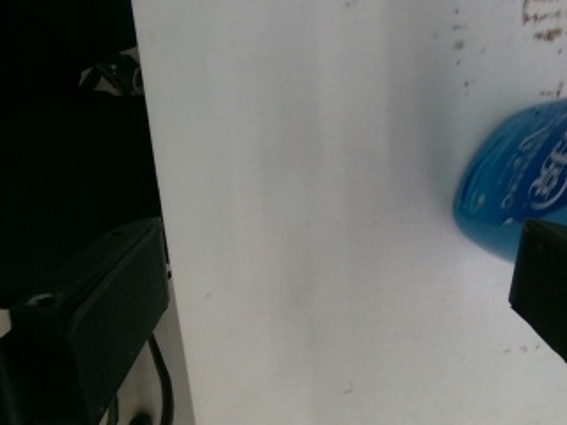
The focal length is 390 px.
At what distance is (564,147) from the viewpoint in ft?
0.510

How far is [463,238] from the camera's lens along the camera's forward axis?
0.771 ft

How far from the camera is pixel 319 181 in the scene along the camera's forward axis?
0.231 m

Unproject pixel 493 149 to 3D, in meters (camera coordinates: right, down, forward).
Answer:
(0.117, -0.035, 0.208)

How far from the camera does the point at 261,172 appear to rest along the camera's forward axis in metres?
0.230

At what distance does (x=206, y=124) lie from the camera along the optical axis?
227 mm

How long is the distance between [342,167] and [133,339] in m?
0.170

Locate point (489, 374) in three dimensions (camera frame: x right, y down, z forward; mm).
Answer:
(137, 107, 247)

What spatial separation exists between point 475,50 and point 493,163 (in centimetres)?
7.3

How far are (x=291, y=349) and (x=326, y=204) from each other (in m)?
0.095

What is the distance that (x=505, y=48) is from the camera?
0.721 ft

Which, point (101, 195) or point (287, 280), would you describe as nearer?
point (287, 280)

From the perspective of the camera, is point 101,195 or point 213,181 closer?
point 213,181

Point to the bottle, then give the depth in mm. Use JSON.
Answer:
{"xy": [566, 167], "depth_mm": 149}

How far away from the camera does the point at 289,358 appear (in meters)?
0.246

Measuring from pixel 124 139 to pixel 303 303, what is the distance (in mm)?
247

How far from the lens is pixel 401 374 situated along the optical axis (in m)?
0.247

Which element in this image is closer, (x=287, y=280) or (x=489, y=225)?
(x=489, y=225)
